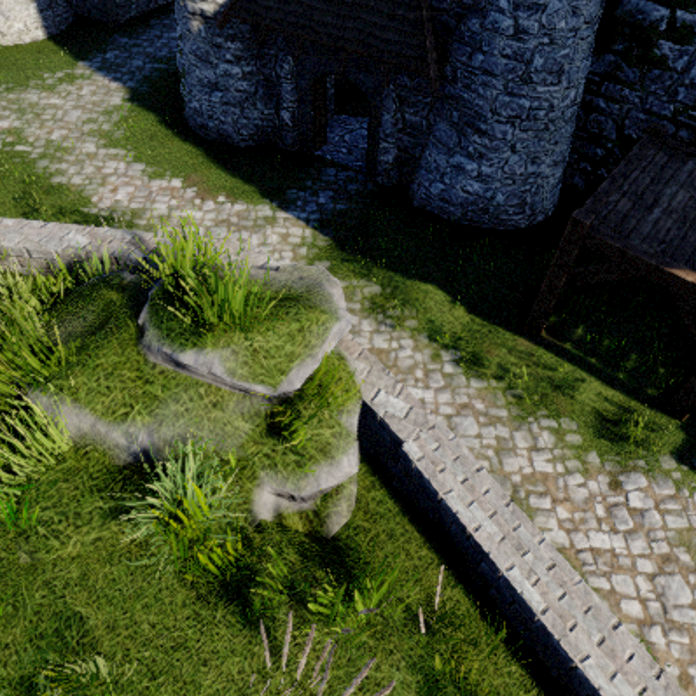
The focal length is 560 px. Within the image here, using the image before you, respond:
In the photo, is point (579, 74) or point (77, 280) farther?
point (579, 74)

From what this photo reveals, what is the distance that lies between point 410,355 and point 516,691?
755 centimetres

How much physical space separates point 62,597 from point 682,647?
8380 mm

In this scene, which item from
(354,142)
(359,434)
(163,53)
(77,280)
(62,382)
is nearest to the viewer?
(62,382)

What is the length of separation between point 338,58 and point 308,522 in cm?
1231

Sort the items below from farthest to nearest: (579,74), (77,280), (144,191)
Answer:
(144,191)
(579,74)
(77,280)

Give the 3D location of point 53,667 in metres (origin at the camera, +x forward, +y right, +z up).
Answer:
(4.19, -2.00, -2.12)

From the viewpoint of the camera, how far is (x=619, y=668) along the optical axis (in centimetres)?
448

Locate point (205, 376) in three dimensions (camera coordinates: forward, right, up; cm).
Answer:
(504, -126, -22)

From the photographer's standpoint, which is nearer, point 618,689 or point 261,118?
point 618,689

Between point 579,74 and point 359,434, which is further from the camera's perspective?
point 579,74

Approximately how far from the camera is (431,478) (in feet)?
17.3

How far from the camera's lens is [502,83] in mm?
11180

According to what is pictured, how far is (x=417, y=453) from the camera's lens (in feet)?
17.8

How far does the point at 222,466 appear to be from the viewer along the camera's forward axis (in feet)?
16.7

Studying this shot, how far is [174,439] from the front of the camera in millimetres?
5058

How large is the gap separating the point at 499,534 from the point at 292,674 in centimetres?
194

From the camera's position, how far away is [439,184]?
541 inches

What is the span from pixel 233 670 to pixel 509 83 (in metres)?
11.2

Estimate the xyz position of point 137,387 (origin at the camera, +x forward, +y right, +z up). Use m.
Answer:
(5.10, -1.87, -0.31)

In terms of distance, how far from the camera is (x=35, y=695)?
416cm

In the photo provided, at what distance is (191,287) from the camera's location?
4.94 meters

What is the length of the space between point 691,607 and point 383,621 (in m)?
6.67
